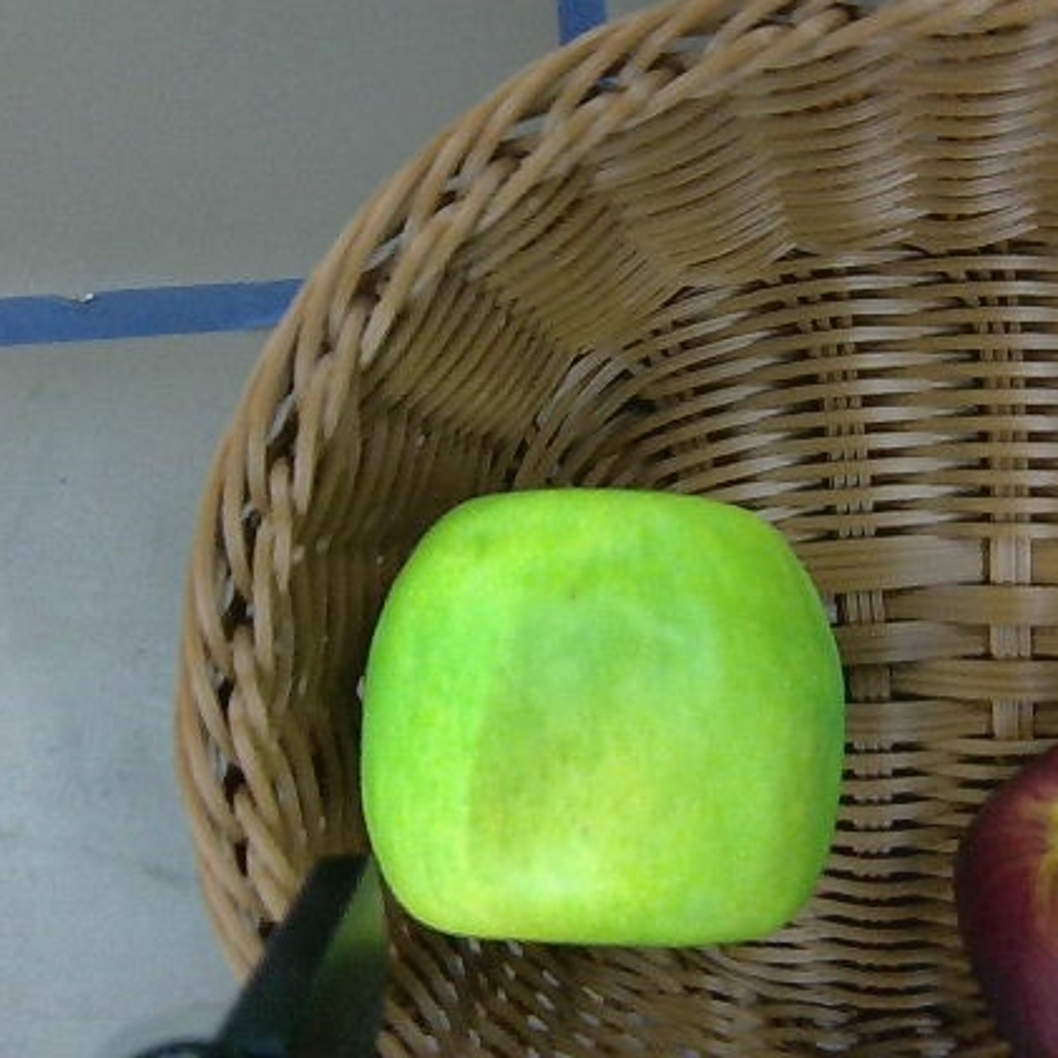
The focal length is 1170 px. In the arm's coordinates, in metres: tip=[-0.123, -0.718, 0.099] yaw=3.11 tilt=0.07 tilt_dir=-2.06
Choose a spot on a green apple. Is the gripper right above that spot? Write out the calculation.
Green apple: at (604, 687)
Where the gripper would land: (714, 824)
Gap right in the image ≈ -0.017 m
Gap up in the image ≈ 0.022 m
Image right, in the arm's axes = (cos(yaw), sin(yaw)) = (cos(3.11), sin(3.11)) = (-1.000, 0.032)
Image up, in the arm's axes = (-sin(yaw), cos(yaw)) = (-0.032, -1.000)
Move = gap right × image right + gap up × image up = -0.017 × (-1.000, 0.032) + 0.022 × (-0.032, -1.000) = (0.016, -0.023) m
Target = tip + move = (-0.123, -0.718) + (0.016, -0.023) = (-0.107, -0.741) m
Length of the move = √(0.016² + (-0.023)²) = 0.028 m
Lined up (within 0.02 m)? 0.028 ≥ 0.02, so no
